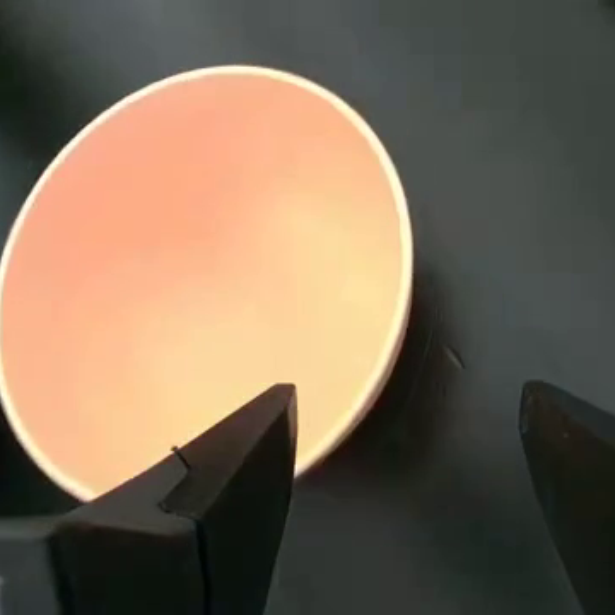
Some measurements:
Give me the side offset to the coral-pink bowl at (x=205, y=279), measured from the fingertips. Best guess: 77 mm to the left.
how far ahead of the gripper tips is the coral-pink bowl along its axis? 138 mm ahead.
